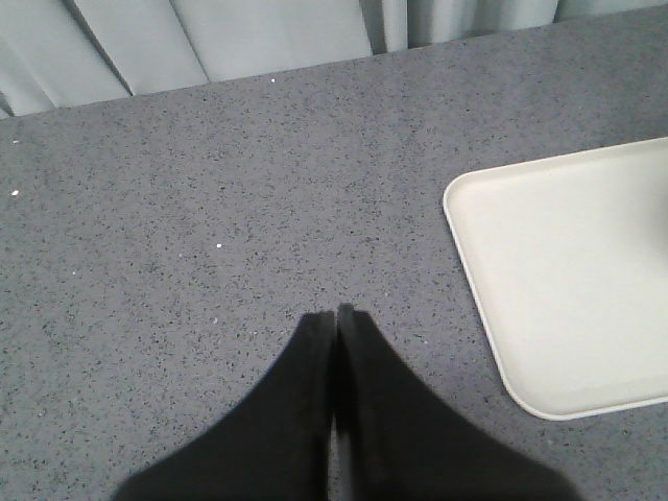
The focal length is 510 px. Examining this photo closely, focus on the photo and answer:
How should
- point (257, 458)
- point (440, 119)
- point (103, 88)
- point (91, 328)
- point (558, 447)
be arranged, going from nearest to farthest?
point (257, 458), point (558, 447), point (91, 328), point (440, 119), point (103, 88)

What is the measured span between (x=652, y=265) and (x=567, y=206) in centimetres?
8.0

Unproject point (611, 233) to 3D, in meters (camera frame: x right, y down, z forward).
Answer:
(0.230, 0.005, 0.430)

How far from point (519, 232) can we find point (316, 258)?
6.92 inches

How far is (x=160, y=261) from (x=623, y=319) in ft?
1.262

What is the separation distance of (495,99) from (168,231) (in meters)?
0.355

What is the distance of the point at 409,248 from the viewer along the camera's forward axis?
44.5cm

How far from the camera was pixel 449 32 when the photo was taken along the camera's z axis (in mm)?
605

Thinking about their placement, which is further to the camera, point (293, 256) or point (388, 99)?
point (388, 99)

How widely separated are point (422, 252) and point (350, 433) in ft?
1.199

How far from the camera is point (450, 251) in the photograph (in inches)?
17.31

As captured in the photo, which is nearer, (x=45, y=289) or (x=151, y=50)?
(x=45, y=289)

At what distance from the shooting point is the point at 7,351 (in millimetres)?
430

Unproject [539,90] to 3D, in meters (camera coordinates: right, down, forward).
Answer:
(0.212, -0.142, 0.535)

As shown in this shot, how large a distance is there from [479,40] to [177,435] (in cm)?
50.9

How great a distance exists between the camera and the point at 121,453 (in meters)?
0.375

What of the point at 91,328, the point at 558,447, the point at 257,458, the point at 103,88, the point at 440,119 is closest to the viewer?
the point at 257,458

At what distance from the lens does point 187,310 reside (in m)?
0.434

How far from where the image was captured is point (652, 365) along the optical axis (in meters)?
0.367

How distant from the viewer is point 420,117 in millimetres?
532

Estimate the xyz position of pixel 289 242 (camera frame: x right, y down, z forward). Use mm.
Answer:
(-41, 14, 462)

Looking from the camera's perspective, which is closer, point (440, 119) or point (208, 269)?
point (208, 269)

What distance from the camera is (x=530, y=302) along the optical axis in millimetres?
405
